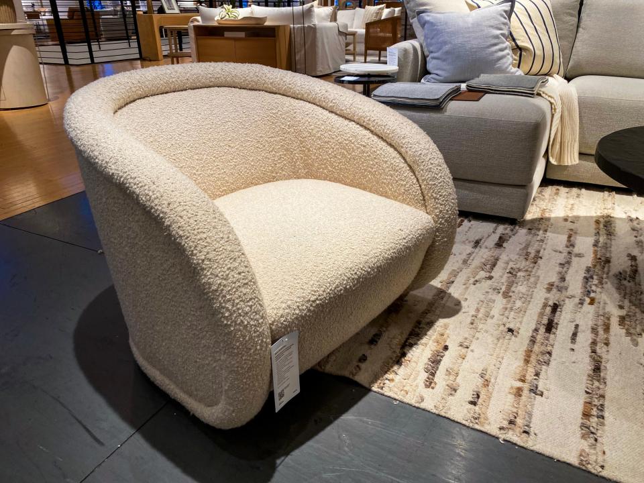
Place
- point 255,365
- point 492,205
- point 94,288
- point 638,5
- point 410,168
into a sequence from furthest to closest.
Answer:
point 638,5 > point 492,205 > point 94,288 > point 410,168 > point 255,365

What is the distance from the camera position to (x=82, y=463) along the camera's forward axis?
2.91 feet

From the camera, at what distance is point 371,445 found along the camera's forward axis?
93 cm

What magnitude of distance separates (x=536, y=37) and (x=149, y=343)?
2.35 meters

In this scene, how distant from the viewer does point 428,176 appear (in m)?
1.10

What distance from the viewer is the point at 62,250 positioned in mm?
1676

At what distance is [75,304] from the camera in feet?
4.49

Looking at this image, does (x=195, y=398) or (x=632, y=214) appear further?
(x=632, y=214)

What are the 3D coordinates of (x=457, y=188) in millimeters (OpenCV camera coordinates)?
(542, -211, 1925)

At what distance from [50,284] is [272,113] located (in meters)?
0.87

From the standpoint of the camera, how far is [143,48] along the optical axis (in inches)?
118

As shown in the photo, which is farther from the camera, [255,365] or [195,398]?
[195,398]

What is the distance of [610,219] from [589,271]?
50cm

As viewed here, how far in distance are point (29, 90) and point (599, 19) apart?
13.2ft

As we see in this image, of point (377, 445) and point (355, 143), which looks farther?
point (355, 143)

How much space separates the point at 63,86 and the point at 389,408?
162 inches

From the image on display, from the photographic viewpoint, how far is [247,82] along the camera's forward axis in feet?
4.06

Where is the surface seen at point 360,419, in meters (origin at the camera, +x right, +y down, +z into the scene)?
(0.08, 0.37, 0.99)

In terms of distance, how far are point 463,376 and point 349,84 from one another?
1635 millimetres

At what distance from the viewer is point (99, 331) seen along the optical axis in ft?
4.12

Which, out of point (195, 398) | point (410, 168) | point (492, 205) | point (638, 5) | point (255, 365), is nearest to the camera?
point (255, 365)

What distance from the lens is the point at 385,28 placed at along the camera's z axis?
3012 mm

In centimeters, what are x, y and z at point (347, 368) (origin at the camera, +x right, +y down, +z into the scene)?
(6, 30, 112)
